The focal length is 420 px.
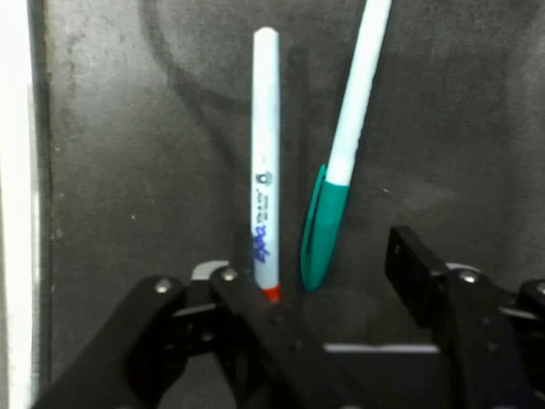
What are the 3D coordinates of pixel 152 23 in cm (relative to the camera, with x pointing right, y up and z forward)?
(-4.9, 7.4, 16.7)

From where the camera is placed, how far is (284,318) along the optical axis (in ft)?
0.312

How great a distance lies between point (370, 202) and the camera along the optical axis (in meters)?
0.191

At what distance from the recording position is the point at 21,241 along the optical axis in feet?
0.636

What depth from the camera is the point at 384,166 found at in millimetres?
187

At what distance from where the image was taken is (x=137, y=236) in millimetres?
195

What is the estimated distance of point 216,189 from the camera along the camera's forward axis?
0.618 feet

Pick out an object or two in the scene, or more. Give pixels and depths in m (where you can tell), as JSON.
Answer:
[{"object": "green-capped pen", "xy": [348, 144], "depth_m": 0.172}, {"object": "white marker", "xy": [266, 159]}]

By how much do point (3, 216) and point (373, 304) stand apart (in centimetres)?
18.2

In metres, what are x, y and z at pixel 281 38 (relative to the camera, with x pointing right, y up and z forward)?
(0.003, 0.068, 0.170)

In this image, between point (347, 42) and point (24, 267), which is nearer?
point (347, 42)

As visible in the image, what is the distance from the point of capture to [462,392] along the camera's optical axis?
7.7 cm

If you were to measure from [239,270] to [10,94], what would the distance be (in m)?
0.132

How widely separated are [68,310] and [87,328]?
0.044 ft

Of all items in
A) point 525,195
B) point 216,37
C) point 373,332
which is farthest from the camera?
point 373,332

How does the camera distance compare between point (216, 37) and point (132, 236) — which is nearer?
point (216, 37)

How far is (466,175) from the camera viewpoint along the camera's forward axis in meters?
0.188

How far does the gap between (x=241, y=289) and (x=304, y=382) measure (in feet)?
0.138
